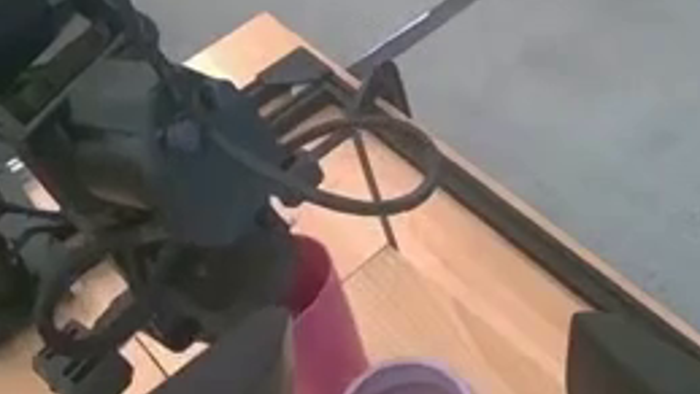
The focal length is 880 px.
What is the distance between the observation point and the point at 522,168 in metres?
2.02

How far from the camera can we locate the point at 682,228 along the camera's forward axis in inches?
70.98

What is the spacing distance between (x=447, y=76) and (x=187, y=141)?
1.99 meters

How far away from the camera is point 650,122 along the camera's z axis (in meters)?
2.02

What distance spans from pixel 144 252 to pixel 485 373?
1.092ft

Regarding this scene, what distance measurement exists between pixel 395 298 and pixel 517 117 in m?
1.48

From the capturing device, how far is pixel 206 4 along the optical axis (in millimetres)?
2835

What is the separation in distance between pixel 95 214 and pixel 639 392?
365 mm

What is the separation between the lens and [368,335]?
2.378ft

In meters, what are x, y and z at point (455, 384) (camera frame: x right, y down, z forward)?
(0.061, 0.108, 0.501)

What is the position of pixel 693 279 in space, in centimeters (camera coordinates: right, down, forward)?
(67.8, 16.3, 171.5)

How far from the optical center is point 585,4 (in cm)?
237.0

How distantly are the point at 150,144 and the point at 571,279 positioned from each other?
439 mm

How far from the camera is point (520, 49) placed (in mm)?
2316

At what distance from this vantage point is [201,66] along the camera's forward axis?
104.4cm

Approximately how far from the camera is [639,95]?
209.4 centimetres

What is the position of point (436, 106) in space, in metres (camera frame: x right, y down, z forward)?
(0.222, -0.230, 2.242)
